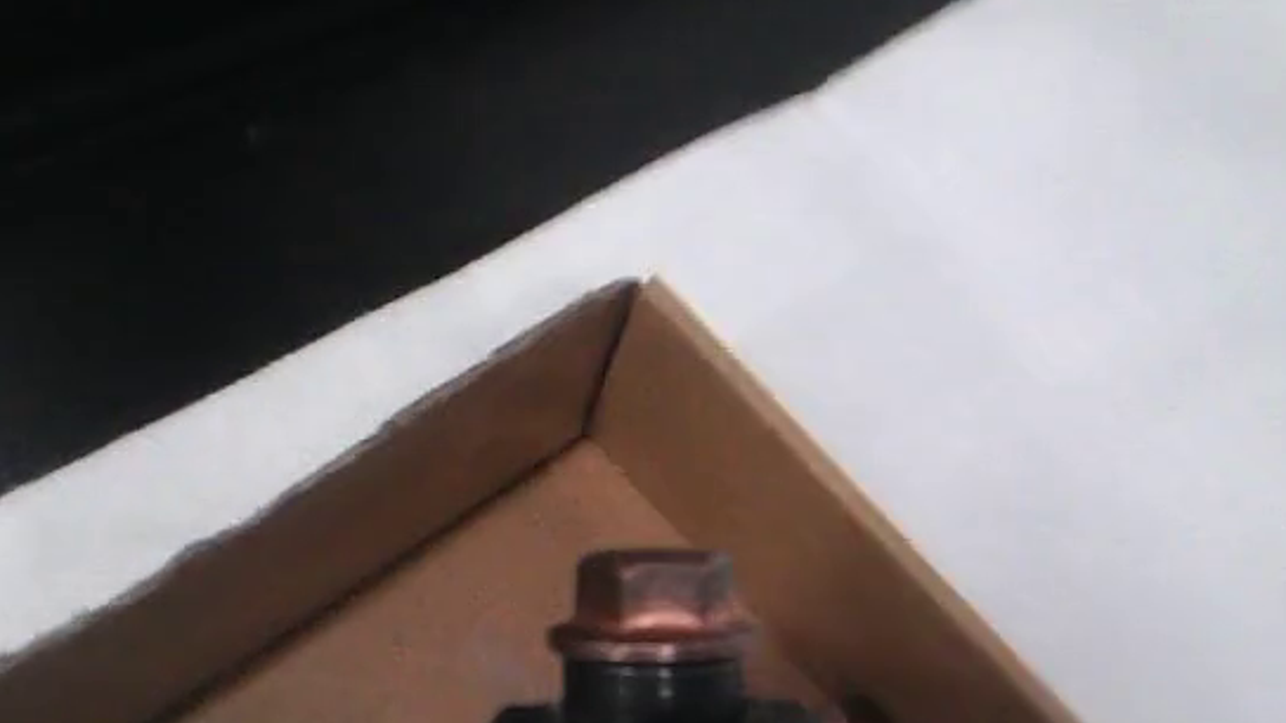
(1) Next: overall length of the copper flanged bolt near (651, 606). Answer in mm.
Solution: Roughly 16 mm at its longest.
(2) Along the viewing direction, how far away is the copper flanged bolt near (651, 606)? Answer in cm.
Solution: 10.7 cm or so.
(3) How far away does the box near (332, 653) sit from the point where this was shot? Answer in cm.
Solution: Estimated at 21.4 cm.
